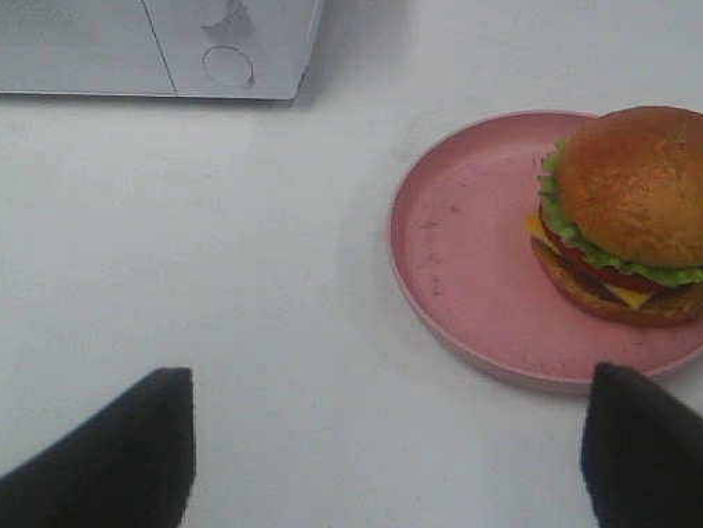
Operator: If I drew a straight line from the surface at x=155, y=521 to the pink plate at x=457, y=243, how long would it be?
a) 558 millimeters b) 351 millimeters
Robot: b
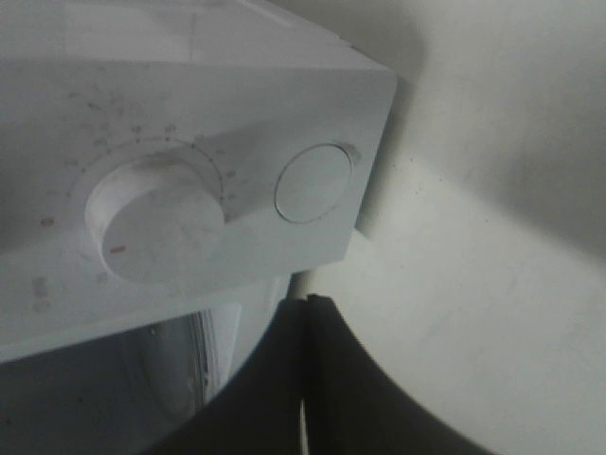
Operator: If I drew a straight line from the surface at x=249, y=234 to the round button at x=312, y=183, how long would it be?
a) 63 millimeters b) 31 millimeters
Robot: b
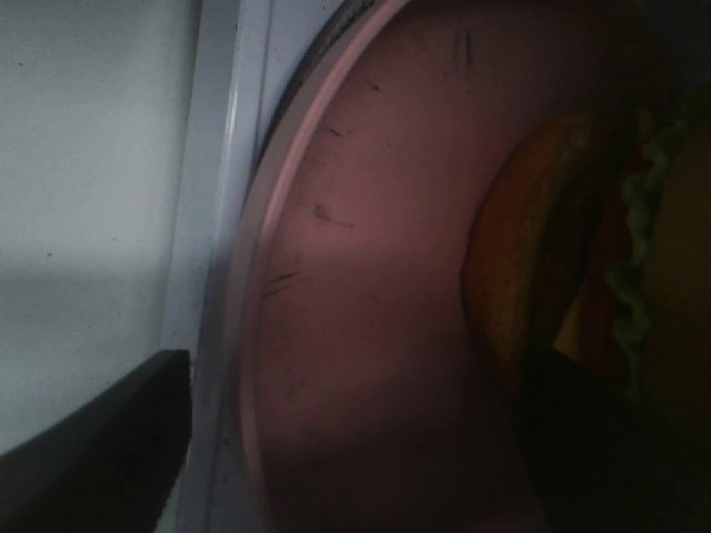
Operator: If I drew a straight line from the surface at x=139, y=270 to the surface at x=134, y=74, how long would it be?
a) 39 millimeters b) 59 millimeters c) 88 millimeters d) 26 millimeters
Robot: b
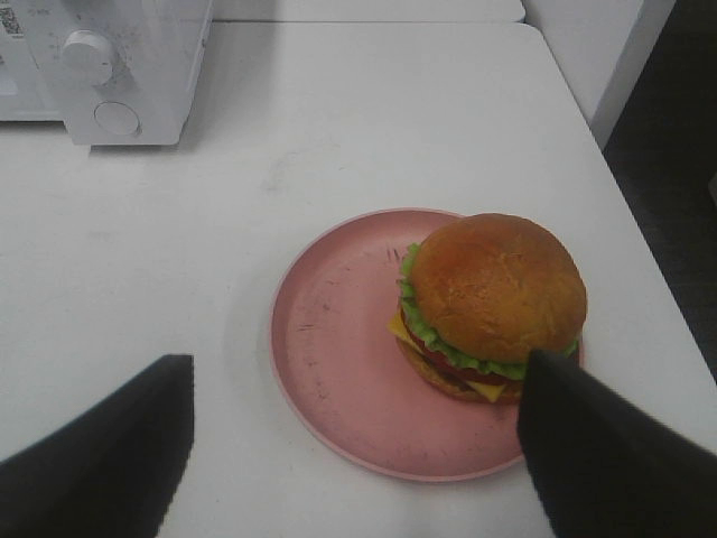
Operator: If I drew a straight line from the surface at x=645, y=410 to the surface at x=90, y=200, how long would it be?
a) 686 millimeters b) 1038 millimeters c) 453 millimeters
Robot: c
